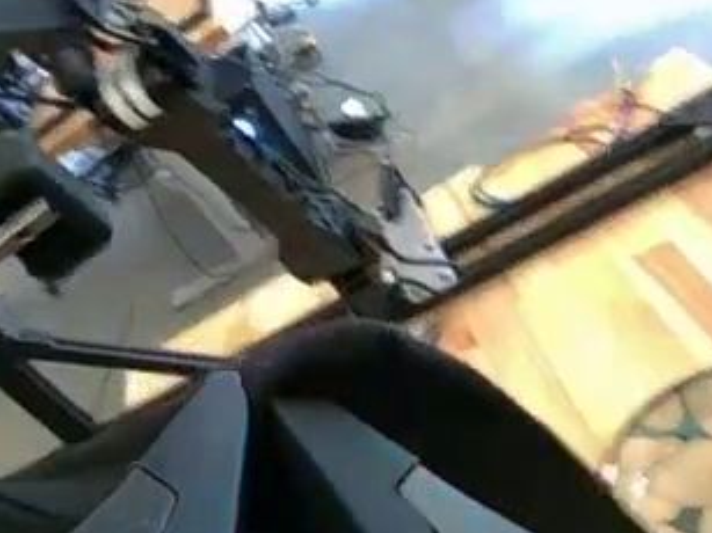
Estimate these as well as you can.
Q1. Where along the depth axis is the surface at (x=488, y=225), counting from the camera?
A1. In this image, the depth of the surface at (x=488, y=225) is roughly 83.8 centimetres.

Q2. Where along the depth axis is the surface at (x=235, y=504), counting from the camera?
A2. In this image, the depth of the surface at (x=235, y=504) is roughly 6.7 centimetres.

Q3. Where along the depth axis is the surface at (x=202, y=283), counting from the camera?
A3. In this image, the depth of the surface at (x=202, y=283) is roughly 255.9 centimetres.

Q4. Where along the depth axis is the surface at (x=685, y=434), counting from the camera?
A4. In this image, the depth of the surface at (x=685, y=434) is roughly 58.2 centimetres.

